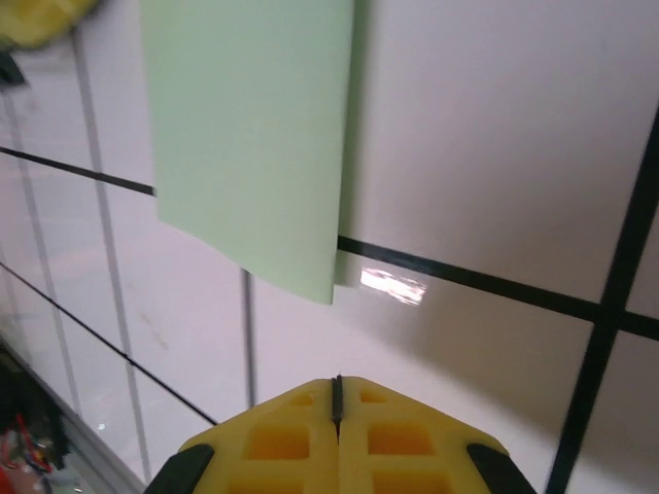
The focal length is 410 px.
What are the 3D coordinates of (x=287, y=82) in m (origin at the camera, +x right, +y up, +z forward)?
(-0.011, 0.044, 0.106)

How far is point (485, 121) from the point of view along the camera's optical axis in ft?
0.259

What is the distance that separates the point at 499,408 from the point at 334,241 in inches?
2.24

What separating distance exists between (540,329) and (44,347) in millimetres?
366

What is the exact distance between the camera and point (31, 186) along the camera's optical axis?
0.803 ft

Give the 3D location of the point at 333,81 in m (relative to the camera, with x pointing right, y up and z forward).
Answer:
(0.001, 0.041, 0.097)

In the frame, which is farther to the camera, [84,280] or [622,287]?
[84,280]

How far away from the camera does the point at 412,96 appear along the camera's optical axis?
0.284ft

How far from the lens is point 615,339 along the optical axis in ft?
0.247

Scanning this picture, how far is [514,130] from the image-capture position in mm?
76

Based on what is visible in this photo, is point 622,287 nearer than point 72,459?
Yes

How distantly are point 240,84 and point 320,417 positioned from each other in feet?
0.303

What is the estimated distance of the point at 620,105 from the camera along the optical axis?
66mm

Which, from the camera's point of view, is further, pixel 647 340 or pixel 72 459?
pixel 72 459

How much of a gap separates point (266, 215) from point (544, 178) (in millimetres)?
77

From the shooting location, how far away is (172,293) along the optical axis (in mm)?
172

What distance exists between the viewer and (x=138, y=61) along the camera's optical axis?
143mm
